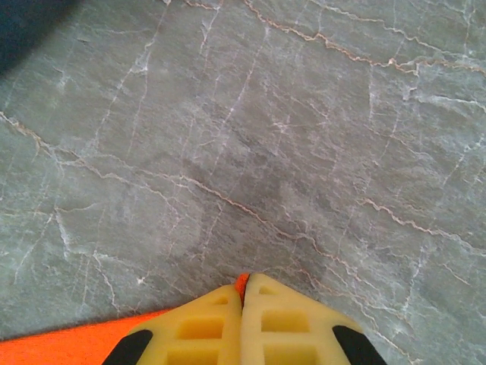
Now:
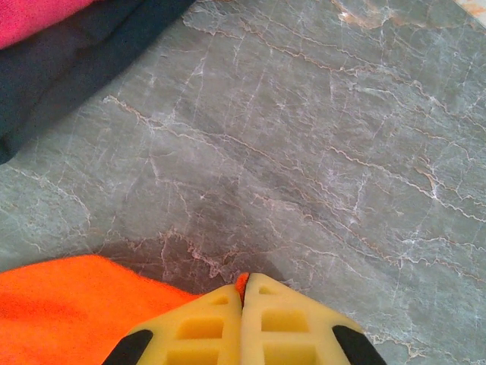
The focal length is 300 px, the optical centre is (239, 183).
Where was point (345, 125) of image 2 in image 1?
[393, 161]
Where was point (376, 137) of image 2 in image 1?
[448, 183]
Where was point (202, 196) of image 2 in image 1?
[140, 280]
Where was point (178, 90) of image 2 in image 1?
[104, 98]
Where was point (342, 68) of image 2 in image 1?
[392, 61]
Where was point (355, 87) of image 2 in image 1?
[413, 95]
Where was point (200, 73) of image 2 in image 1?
[144, 70]
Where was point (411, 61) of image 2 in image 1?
out of view
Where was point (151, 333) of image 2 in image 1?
on the gripper
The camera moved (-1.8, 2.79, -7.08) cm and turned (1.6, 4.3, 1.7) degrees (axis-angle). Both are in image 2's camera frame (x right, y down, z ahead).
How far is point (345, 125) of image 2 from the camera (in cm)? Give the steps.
Match in image 1: (393, 161)
Lens distortion: small
Corrected for the turn = (393, 161) rotated by (-1.6, -4.3, -1.7) degrees = (365, 166)
Shift in y = 166 − 125 = 41 px
Pixels from centre = 166 − 183 = -17 px
Depth = (focal length × move down − pixels from centre × move ahead) / shift = (300 × 2.79 − (-17) × (-7.08)) / 41 = (837 − 120.36) / 41 = 716.64 / 41 = 17.5 cm
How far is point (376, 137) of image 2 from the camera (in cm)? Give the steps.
Match in image 1: (448, 183)
Lens distortion: small
Corrected for the turn = (448, 183) rotated by (-1.6, -4.3, -1.7) degrees = (416, 186)
Shift in y = 186 − 137 = 49 px
Pixels from centre = 186 − 183 = 3 px
Depth = (focal length × move down − pixels from centre × move ahead) / shift = (300 × 2.79 − 3 × (-7.08)) / 49 = (837 − (-21.24)) / 49 = 858.24 / 49 = 17.5 cm
